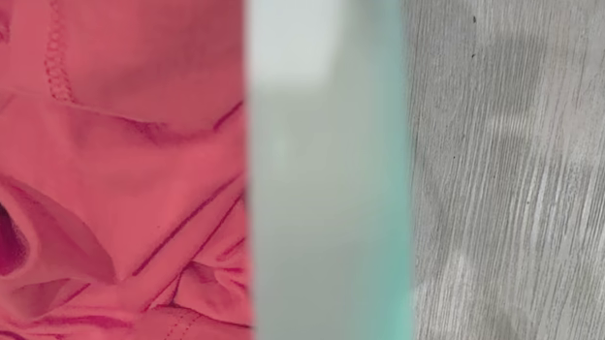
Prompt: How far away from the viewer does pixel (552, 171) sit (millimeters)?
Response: 366 millimetres

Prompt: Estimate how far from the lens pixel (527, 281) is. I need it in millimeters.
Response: 372 millimetres

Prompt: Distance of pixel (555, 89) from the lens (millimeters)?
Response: 367 millimetres

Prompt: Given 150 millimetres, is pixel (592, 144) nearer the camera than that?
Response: no

